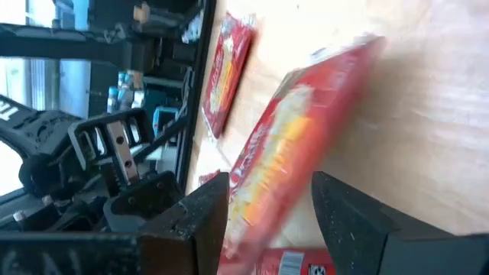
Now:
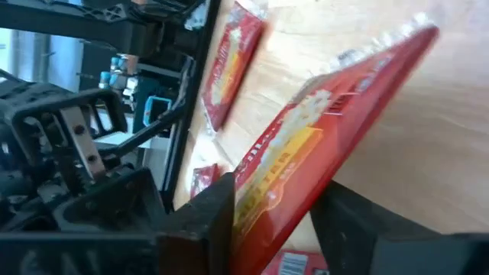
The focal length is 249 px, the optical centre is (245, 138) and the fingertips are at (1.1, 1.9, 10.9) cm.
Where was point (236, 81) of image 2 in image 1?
[231, 88]
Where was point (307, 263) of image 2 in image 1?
[303, 259]
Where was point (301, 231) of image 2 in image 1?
[297, 228]
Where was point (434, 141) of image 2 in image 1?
[407, 134]
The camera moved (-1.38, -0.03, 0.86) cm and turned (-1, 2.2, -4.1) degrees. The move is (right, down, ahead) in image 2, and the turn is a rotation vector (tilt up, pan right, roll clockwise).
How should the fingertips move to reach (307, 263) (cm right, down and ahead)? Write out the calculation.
In image 1: (303, 259)
Lens distortion: small
Without the rotation = (303, 259) rotated by (1, -2.2, 4.1) degrees = (284, 256)
Disparity in x = 284 − 307 = -23 px
Pixels from centre = 284 − 245 = 39 px
Depth = (focal length × move right − pixels from centre × move ahead) ÷ disparity = (249 × (-1.38) − 39 × 0.86) ÷ (-23) = (-343.62 − 33.54) ÷ (-23) = -377.16 ÷ (-23) = 16.4 cm
Right of the camera = (x − centre x) × depth ÷ focal length = (307 − 245) × 16.4 ÷ 249 = 4.1 cm
Down from the camera = (y − centre y) × depth ÷ focal length = (263 − 138) × 16.4 ÷ 249 = 8.2 cm
Offset = (right, down, depth) − fingertips = (4.1, 8.2, 16.4) − (1.1, 1.9, 10.9) = (3.0, 6.3, 5.5) cm
If I closed now, would that point be between the fingertips? no
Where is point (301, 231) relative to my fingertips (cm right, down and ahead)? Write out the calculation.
In image 1: (297, 228)
Lens distortion: small
Without the rotation = (297, 228) rotated by (1, -2.2, 4.1) degrees = (281, 226)
Disparity in x = 281 − 301 = -20 px
Pixels from centre = 281 − 245 = 36 px
Depth = (focal length × move right − pixels from centre × move ahead) ÷ disparity = (249 × (-1.38) − 36 × 0.86) ÷ (-20) = (-343.62 − 30.96) ÷ (-20) = -374.58 ÷ (-20) = 18.7 cm
Right of the camera = (x − centre x) × depth ÷ focal length = (301 − 245) × 18.7 ÷ 249 = 4.2 cm
Down from the camera = (y − centre y) × depth ÷ focal length = (231 − 138) × 18.7 ÷ 249 = 7.0 cm
Offset = (right, down, depth) − fingertips = (4.2, 7.0, 18.7) − (1.1, 1.9, 10.9) = (3.1, 5.1, 7.8) cm
If I closed now, would that point be between the fingertips? no
